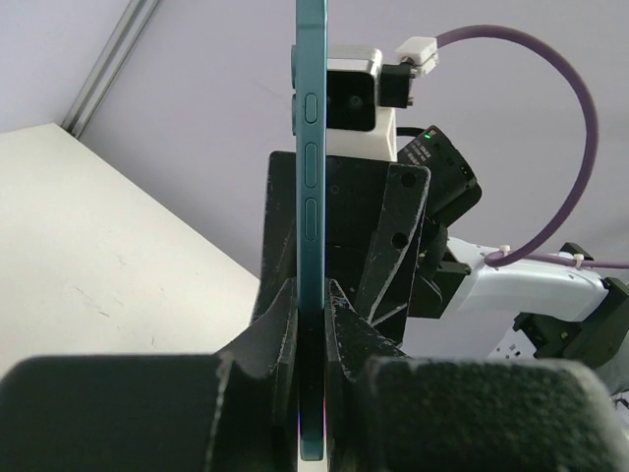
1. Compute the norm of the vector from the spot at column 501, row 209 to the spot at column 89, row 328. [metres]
0.71 m
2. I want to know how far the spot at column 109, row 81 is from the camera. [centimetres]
68 cm
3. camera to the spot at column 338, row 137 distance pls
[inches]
9 in
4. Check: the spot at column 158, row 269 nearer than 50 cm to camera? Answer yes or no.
no
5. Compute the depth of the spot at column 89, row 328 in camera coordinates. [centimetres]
45 cm
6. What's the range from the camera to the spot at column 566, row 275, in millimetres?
384 mm
